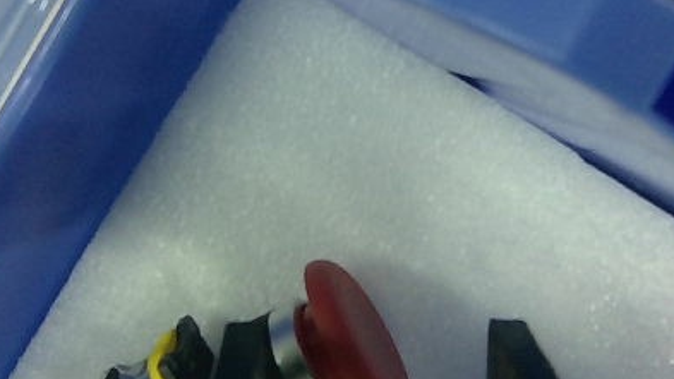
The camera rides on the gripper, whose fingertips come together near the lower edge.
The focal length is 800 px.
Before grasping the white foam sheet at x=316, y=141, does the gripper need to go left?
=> Yes.
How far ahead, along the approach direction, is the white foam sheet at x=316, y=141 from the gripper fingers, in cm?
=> Approx. 3.4 cm.
